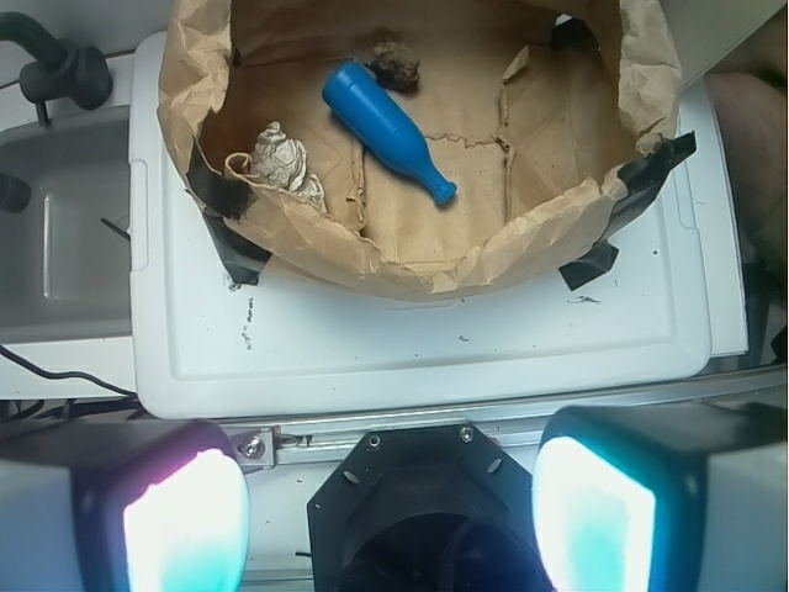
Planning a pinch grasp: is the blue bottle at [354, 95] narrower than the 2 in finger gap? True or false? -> true
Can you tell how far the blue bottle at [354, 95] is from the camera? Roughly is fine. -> approximately 26 cm
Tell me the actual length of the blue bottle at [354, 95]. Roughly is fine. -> approximately 11 cm
